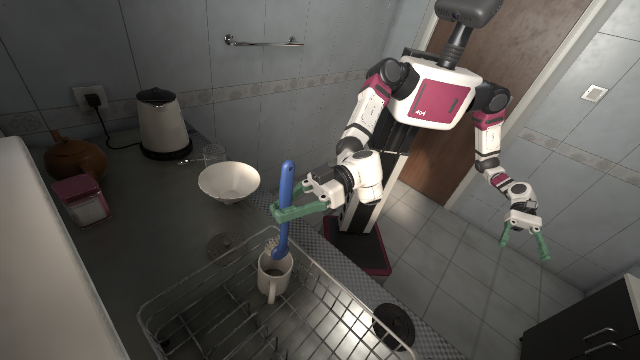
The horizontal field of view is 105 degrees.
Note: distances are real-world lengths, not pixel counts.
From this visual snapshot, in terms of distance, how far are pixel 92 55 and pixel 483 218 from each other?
2.711 meters

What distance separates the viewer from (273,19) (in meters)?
1.244

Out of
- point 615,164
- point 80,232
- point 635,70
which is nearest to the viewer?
point 80,232

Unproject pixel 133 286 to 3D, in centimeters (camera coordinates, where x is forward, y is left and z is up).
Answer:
(57.0, 43.4, -24.8)

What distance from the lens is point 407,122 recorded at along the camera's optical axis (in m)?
0.903

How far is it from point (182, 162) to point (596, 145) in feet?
7.814

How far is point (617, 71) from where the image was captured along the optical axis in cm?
140.6

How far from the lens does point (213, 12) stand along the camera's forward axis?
1.024 m

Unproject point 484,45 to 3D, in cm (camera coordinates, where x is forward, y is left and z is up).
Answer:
(175.1, -117.6, 96.1)

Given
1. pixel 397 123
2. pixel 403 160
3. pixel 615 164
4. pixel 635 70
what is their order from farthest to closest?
pixel 615 164 > pixel 635 70 > pixel 403 160 > pixel 397 123

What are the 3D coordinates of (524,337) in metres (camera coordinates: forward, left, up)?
(1.431, -1.194, -0.919)

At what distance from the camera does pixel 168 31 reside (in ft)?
3.096

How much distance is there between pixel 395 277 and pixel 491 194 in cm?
115.2

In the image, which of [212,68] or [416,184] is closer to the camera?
[212,68]

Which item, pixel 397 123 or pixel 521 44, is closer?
pixel 397 123

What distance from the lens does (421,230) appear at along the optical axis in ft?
6.790

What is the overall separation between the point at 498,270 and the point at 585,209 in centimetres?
71.0

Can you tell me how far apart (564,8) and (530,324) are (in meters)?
1.964

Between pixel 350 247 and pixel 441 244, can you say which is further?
pixel 441 244

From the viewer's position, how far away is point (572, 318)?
3.930 feet

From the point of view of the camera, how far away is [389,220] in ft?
6.844

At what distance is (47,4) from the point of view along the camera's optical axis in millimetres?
698

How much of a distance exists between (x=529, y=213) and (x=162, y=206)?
1151 millimetres
